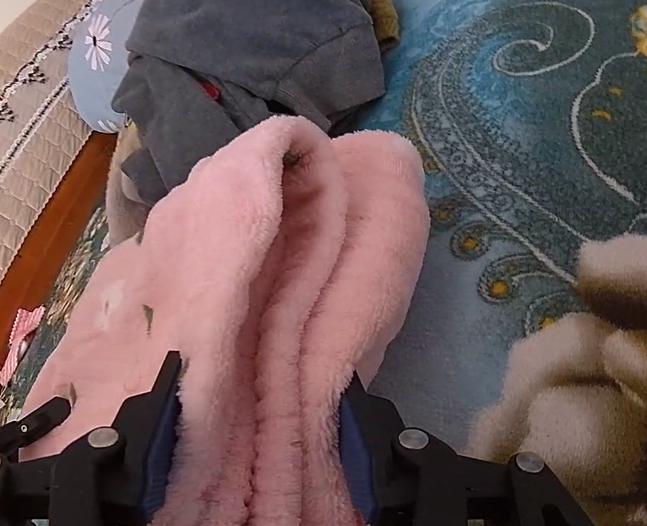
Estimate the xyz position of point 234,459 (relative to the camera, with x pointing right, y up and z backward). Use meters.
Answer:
(-0.021, -0.050, -0.093)

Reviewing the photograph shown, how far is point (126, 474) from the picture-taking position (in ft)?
0.211

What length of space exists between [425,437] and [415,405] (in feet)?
0.243

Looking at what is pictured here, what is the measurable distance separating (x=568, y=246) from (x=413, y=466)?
114 mm

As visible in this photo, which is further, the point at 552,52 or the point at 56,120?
the point at 56,120

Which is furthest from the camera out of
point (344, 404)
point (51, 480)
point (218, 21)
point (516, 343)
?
point (218, 21)

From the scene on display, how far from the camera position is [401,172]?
14.8cm

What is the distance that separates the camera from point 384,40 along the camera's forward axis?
326mm

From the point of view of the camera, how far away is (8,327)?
818 millimetres

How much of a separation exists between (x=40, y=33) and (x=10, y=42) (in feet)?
0.364

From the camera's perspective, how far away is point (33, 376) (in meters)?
0.613

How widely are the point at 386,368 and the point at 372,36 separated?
0.785ft

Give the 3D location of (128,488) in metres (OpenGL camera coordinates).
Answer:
(-0.035, -0.043, -0.061)

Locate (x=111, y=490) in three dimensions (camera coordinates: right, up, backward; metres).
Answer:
(-0.038, -0.044, -0.060)

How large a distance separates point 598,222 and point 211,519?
0.545 feet

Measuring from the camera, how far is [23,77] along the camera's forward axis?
86.8 cm

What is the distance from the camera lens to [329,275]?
4.74 inches

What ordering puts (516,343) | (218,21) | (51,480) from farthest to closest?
(218,21)
(516,343)
(51,480)

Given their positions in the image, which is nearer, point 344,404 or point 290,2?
point 344,404

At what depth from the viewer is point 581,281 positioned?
0.129 meters

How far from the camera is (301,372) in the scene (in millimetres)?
106

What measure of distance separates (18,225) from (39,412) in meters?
0.910
